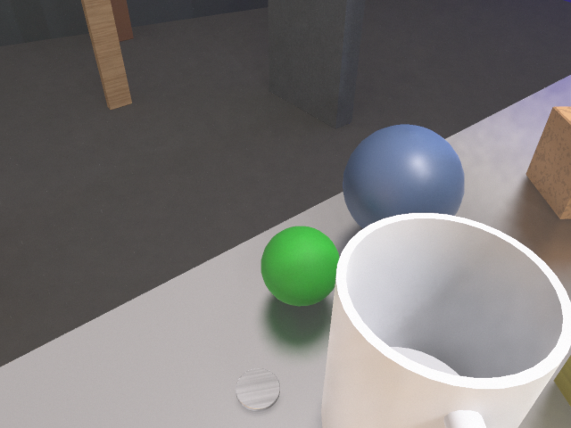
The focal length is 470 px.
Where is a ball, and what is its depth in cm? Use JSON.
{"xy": [300, 266], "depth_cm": 21.8}
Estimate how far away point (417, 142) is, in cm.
24.2
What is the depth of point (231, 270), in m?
0.262
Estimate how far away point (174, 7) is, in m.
3.084
